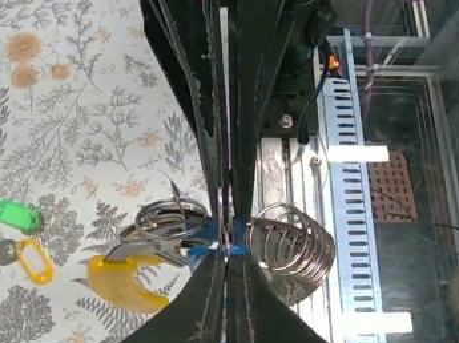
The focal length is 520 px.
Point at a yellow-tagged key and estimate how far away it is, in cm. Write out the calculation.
Pixel: (33, 258)
Edges: (22, 241), (48, 283)
Size in pixels = √((48 − 22)² + (283 − 241)²) = 49 px
Physical size ≈ 5.0 cm
Distance from the camera = focal length × physical size / size in pixels = 520 × 5.0 / 49 = 53.1 cm
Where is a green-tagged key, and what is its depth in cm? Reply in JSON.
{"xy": [7, 212], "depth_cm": 51.0}
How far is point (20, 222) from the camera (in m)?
0.506
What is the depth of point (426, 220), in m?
0.531
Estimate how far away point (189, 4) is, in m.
0.124
